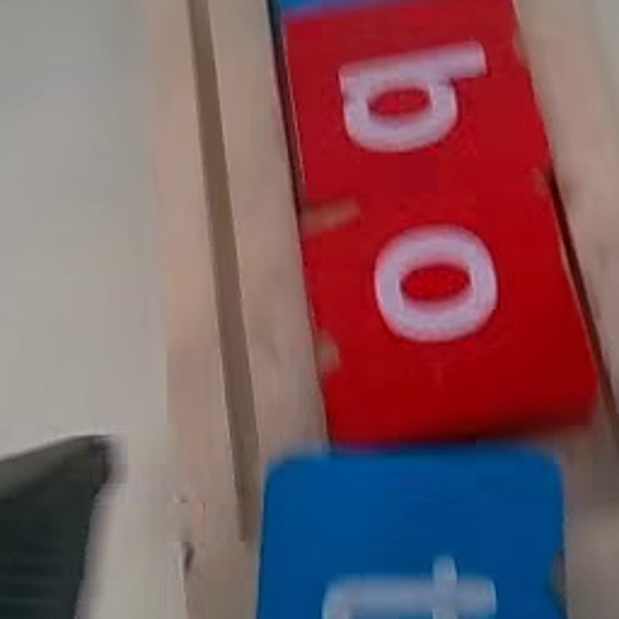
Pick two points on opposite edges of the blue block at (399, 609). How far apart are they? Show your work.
Actual span ≈ 3.0 cm
Edges: (259, 609), (562, 609)
Apparent span = 562 - 259 = 303 px
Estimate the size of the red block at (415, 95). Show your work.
Actual span ≈ 3.0 cm
Edges: (291, 118), (529, 75)
Apparent span = sqrt((529 - 291)^2 + (118 - 75)^2) = 242 px
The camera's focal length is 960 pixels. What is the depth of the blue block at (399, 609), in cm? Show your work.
Depth = focal length * actual span / apparent span = 960 * 3.0 / 303 = 9.5 cm
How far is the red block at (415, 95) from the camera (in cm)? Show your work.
Depth = focal length * actual span / apparent span = 960 * 3.0 / 242 = 11.9 cm
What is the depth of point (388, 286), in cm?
11.0
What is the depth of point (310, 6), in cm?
12.6
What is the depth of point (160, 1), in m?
0.138
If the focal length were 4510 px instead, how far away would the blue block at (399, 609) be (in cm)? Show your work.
Depth = focal length * actual span / apparent span = 4510 * 3.0 / 303 = 44.7 cm
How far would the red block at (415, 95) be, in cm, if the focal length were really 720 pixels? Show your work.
Depth = focal length * actual span / apparent span = 720 * 3.0 / 242 = 8.9 cm
